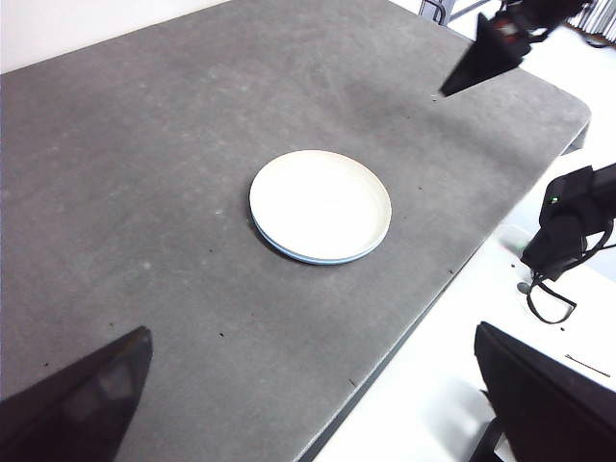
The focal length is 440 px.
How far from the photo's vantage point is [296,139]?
29.23 inches

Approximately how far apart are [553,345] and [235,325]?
394 mm

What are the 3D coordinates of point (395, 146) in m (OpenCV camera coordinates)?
(0.139, -0.148, 0.763)

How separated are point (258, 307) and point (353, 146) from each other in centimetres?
34.8

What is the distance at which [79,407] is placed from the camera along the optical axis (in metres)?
0.091

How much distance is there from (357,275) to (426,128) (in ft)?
1.203

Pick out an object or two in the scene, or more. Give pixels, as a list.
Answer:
- cable (554, 320)

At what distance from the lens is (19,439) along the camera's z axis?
0.075m

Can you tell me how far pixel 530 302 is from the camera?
582 millimetres

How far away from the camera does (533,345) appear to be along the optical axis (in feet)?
1.790

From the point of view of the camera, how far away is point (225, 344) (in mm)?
499

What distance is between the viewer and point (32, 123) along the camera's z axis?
0.682 m

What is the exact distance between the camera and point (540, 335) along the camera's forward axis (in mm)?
555

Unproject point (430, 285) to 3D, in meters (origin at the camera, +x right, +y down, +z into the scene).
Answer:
(0.155, 0.072, 0.588)

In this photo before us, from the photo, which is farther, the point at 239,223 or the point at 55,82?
the point at 55,82

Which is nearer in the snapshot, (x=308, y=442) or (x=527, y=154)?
(x=308, y=442)

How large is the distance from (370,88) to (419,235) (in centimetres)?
36.8

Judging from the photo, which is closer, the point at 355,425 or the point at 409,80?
the point at 355,425
